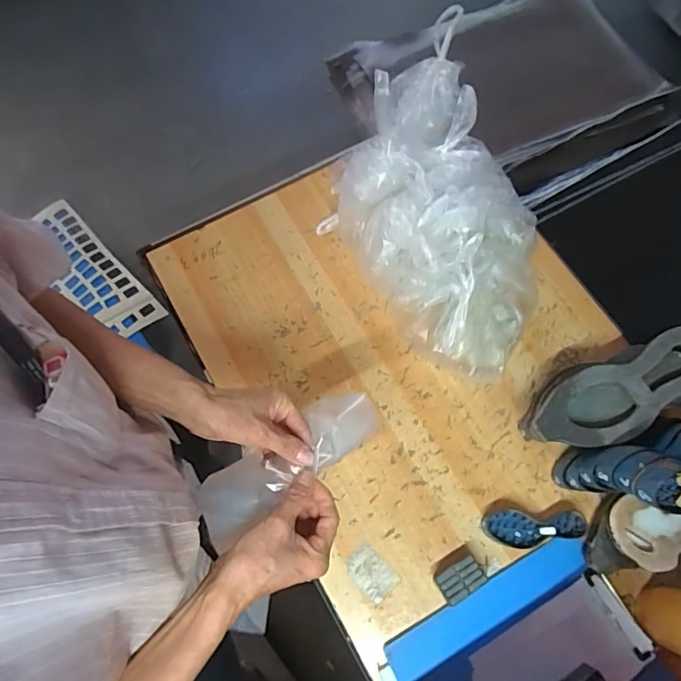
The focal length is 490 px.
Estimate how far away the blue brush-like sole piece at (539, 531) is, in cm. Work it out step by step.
Edges: (482, 527), (586, 531)
True size ~ 14.6 cm
Apparent size = sqrt((586 - 482)**2 + (531 - 527)**2) = 104 px
Depth = focal length * true size / apparent size = 490 * 14.6 / 104 = 68.8 cm
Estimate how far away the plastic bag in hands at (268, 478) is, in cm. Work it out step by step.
Edges: (206, 525), (369, 397)
True size ~ 22.3 cm
Apparent size = sqrt((369 - 206)**2 + (525 - 397)**2) = 207 px
Depth = focal length * true size / apparent size = 490 * 22.3 / 207 = 52.8 cm
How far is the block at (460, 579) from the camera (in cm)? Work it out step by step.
Edges: (440, 592), (481, 565)
True size ~ 6.6 cm
Apparent size = sqrt((481 - 440)**2 + (592 - 565)**2) = 49 px
Depth = focal length * true size / apparent size = 490 * 6.6 / 49 = 66.0 cm
